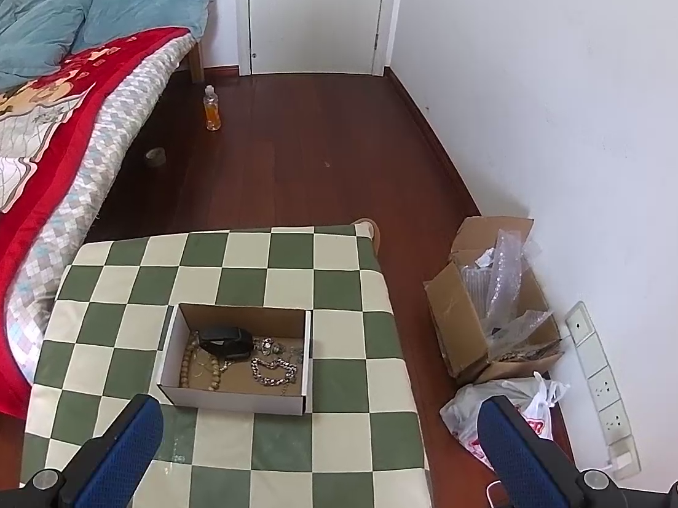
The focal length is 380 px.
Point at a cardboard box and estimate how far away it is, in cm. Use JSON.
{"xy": [276, 400], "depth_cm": 41.9}
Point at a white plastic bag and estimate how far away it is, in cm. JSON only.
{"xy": [532, 394], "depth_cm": 72.7}
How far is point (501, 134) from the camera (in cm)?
107.1
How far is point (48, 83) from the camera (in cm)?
113.4
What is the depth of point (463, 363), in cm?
86.3
